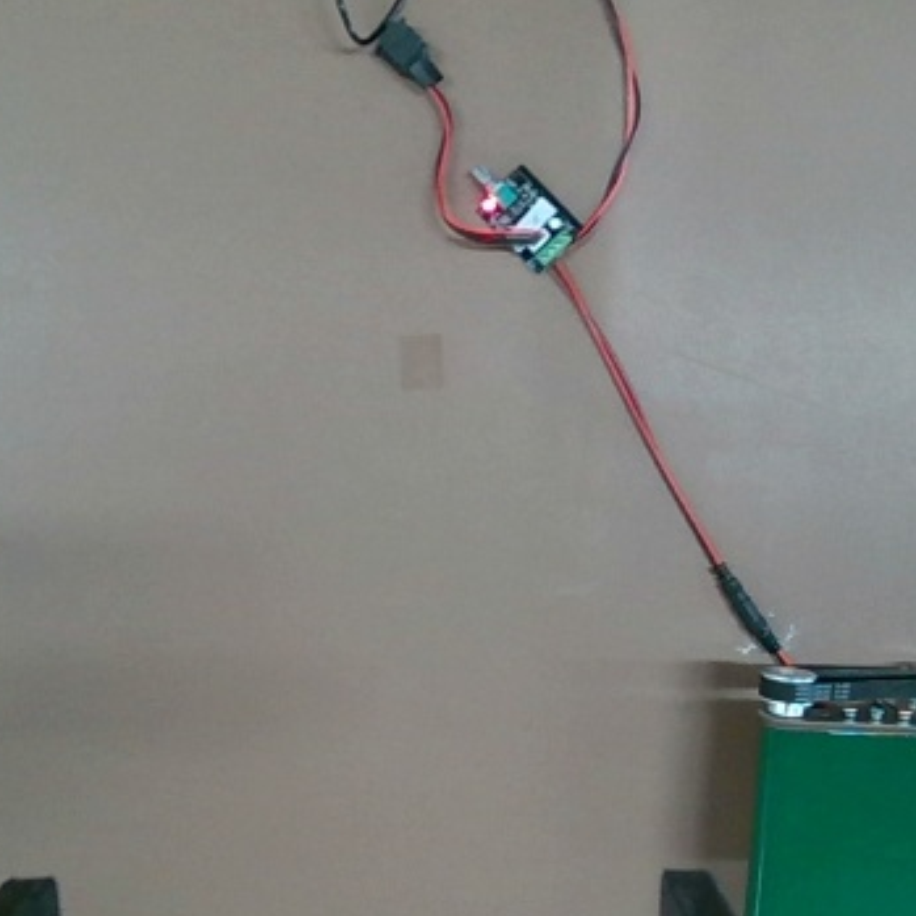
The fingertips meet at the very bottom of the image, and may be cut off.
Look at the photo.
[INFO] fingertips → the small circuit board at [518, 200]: 0.446 metres
